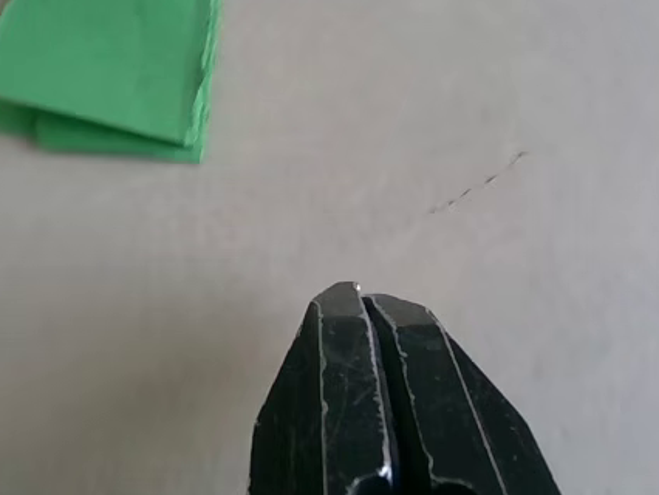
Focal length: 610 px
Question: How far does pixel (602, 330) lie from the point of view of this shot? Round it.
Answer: 13 centimeters

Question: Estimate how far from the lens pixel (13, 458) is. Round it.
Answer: 9 centimeters

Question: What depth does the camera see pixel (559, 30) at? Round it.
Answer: 16 centimeters

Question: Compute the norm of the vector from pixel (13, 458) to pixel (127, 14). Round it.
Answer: 9 centimeters

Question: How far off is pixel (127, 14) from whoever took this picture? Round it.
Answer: 13 centimeters

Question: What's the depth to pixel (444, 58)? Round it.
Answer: 15 centimeters

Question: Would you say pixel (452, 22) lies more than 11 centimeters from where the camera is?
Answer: yes

